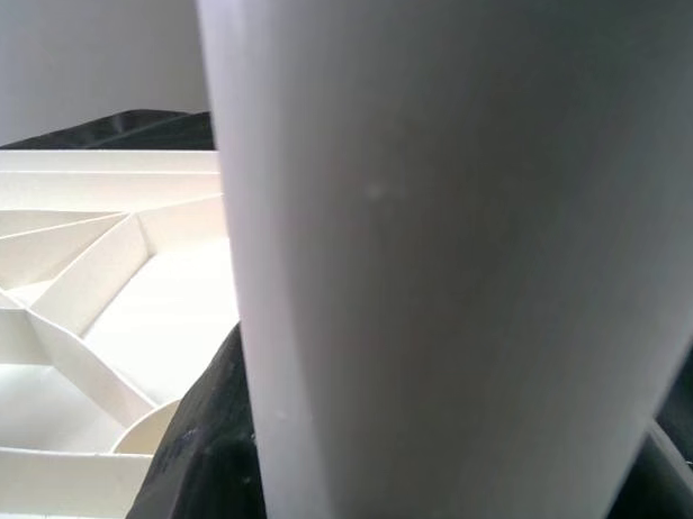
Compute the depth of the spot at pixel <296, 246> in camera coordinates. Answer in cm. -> The depth is 5.2 centimetres.
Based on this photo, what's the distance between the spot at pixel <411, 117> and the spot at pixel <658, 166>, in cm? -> Looks like 2.6 centimetres.
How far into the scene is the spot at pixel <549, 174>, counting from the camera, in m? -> It's roughly 0.044 metres from the lens.
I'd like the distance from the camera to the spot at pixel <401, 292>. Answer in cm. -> The camera is 4.9 centimetres from the spot at pixel <401, 292>.
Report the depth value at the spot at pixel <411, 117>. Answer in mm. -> The spot at pixel <411, 117> sits about 44 millimetres away.
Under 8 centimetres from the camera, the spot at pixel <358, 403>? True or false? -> True
